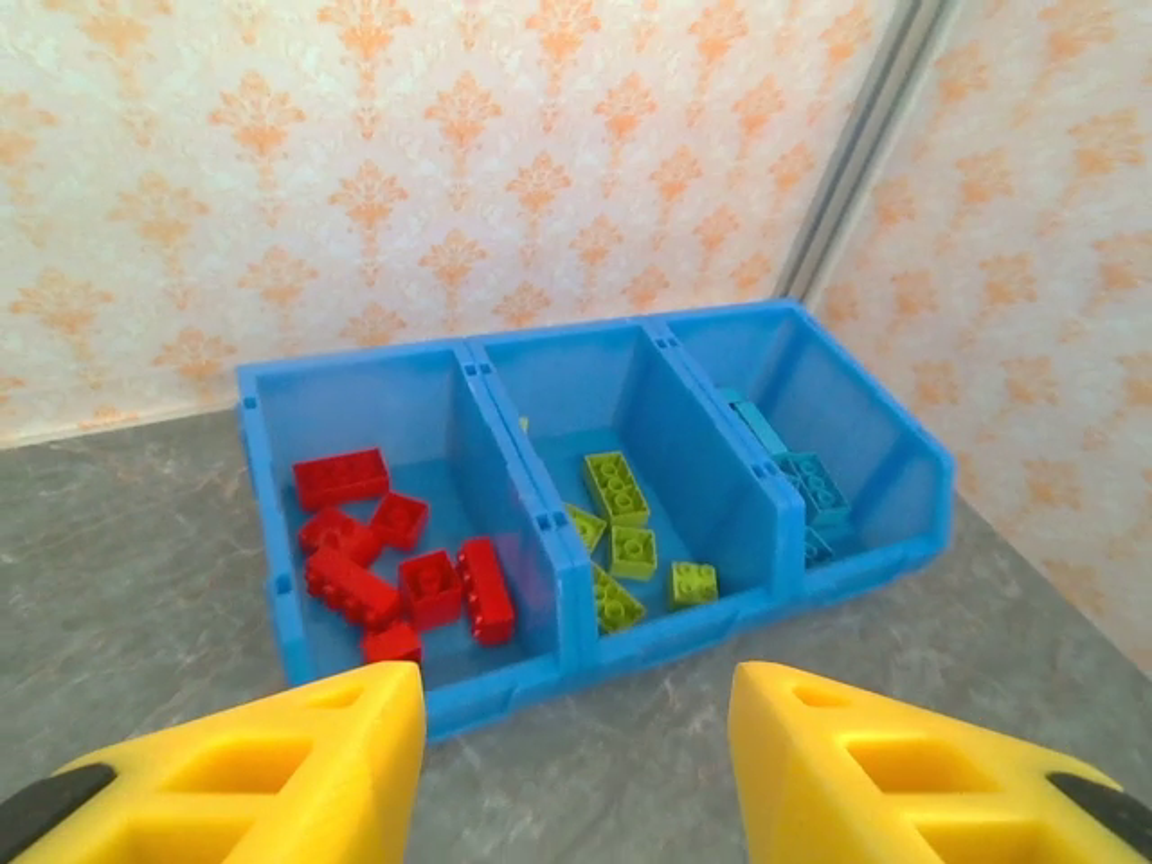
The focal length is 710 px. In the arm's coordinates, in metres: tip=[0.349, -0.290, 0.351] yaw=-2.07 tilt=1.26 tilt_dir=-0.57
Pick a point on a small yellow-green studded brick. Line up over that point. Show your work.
Small yellow-green studded brick: at (693, 580)
Going straight down, the gripper lands: below the image
Offset right in the image ~ 0.148 m
Offset up in the image ~ 0.247 m
Image right, in the arm's axes = (cos(yaw), sin(yaw)) = (cos(-2.07), sin(-2.07)) = (-0.479, -0.878)
Image up, in the arm's axes = (-sin(yaw), cos(yaw)) = (0.878, -0.479)
Move = offset right * image right + offset up * image up = 0.148 * (-0.479, -0.878) + 0.247 * (0.878, -0.479) = (0.146, -0.248) m
New position = tip + move = (0.349, -0.290) + (0.146, -0.248) = (0.495, -0.538) m
Distance to move = sqrt(0.146**2 + (-0.248)**2) = 0.288 m
Lined up already (within 0.02 m)? 0.288 >= 0.02, so no
